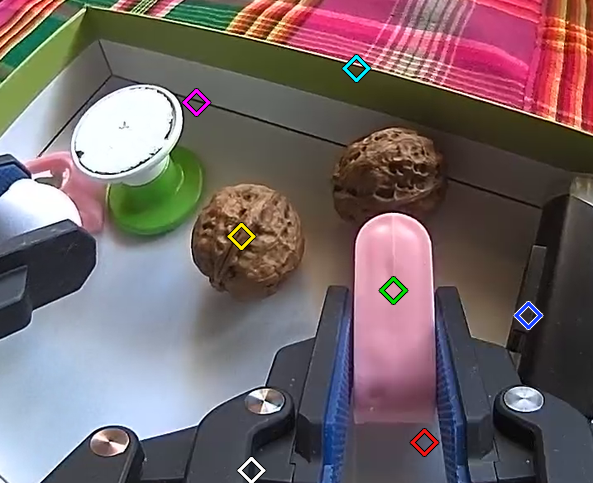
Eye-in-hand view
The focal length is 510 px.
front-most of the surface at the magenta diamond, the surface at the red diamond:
The surface at the red diamond
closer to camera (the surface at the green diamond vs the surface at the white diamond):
The surface at the white diamond
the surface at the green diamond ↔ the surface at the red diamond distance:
3.9cm
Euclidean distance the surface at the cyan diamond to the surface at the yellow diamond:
5.4cm
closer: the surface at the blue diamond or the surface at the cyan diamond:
The surface at the blue diamond
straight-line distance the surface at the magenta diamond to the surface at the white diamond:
13.7cm
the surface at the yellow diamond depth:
12.1cm
